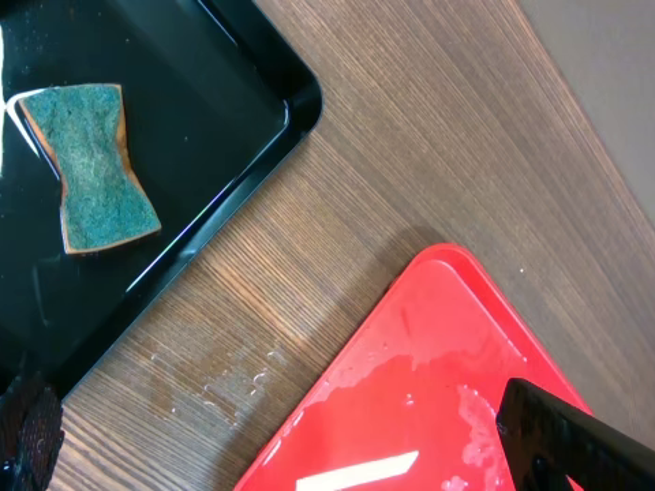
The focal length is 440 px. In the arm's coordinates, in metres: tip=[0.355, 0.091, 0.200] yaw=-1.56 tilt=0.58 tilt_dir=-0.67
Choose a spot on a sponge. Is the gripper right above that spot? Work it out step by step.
Sponge: at (74, 115)
Where the gripper would land: (159, 297)
Gap right in the image ≈ -0.047 m
Gap up in the image ≈ 0.102 m
Image right, in the arm's axes = (cos(yaw), sin(yaw)) = (cos(-1.56), sin(-1.56)) = (0.011, -1.000)
Image up, in the arm's axes = (-sin(yaw), cos(yaw)) = (1.000, 0.011)
Move = gap right × image right + gap up × image up = -0.047 × (0.011, -1.000) + 0.102 × (1.000, 0.011) = (0.101, 0.048) m
New position = tip + move = (0.355, 0.091) + (0.101, 0.048) = (0.456, 0.139) m
Length of the move = √(0.101² + 0.048²) = 0.112 m
Lined up (within 0.02 m)? 0.112 ≥ 0.02, so no
